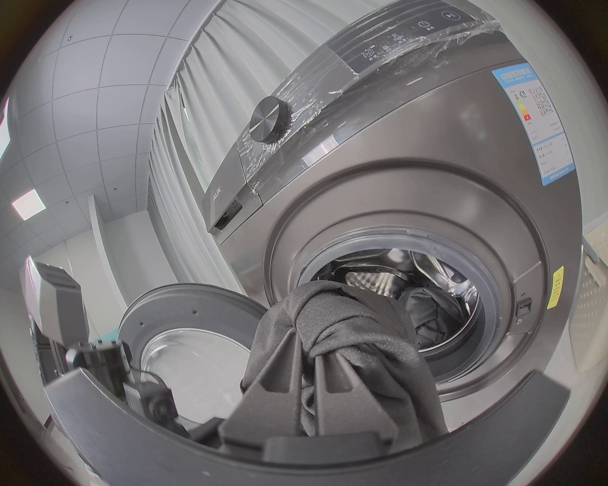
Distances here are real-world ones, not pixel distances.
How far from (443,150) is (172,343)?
19.25 inches

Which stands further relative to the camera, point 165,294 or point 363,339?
point 165,294

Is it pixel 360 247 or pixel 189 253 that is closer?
pixel 360 247

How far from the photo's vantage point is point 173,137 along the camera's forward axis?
115.3cm

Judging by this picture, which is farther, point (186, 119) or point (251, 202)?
point (186, 119)

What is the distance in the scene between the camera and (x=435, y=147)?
107 millimetres

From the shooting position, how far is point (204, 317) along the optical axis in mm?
263

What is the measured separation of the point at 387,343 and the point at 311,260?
17.6 centimetres

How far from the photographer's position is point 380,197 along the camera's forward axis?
158mm

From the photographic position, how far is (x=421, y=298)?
1.068 feet

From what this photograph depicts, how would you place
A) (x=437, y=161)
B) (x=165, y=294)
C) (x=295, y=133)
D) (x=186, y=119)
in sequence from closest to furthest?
(x=437, y=161), (x=295, y=133), (x=165, y=294), (x=186, y=119)

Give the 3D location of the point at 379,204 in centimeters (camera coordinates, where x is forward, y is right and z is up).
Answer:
(16.3, 7.8, 4.0)

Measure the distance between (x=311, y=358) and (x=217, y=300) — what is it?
27.1 centimetres

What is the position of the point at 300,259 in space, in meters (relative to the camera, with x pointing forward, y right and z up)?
(0.255, -0.007, -0.027)

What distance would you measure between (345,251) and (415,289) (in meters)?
0.29

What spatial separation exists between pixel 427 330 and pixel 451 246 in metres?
0.28

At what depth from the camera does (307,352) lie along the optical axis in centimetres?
6.9

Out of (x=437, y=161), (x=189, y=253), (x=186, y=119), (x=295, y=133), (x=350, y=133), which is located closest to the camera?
(x=437, y=161)

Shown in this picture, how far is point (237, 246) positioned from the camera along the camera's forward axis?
12.77 inches

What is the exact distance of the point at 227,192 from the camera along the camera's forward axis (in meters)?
0.27

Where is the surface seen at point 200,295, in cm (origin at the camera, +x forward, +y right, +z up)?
(26.7, -19.4, -9.9)

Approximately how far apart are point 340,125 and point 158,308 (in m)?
0.41

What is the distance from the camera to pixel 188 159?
1189 mm
